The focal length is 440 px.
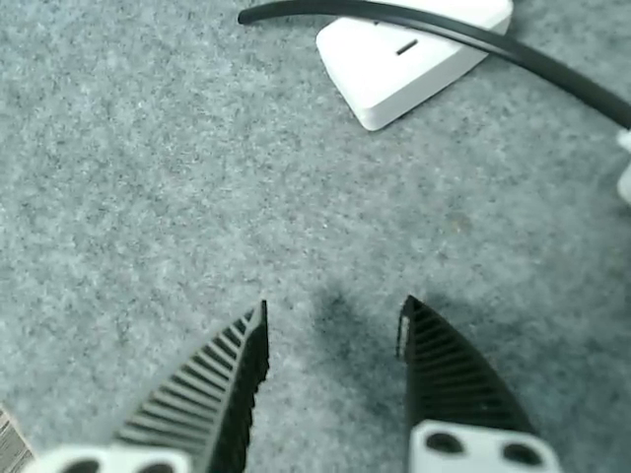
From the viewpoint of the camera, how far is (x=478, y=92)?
0.14 meters

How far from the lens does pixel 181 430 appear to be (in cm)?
8.0

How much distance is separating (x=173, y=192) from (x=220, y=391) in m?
0.09

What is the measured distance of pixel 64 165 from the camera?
17.6 centimetres

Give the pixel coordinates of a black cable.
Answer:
(445,34)

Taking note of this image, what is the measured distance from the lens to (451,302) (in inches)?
5.15

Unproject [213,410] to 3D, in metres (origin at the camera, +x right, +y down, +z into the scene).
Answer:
(-0.019, 0.033, 0.085)

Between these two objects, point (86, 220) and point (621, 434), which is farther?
point (86, 220)

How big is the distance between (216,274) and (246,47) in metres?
0.08

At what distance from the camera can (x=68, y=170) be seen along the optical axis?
17.5 cm

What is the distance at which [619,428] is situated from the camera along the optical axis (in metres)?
0.12

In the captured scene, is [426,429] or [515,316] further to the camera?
[515,316]

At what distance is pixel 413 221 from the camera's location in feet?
0.45

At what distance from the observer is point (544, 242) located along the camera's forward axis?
0.13 m

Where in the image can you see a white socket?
[414,49]

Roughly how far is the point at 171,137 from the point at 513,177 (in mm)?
117

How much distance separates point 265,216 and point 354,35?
0.06m

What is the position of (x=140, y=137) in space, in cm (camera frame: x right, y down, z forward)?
(-6.5, -3.7, 16.7)
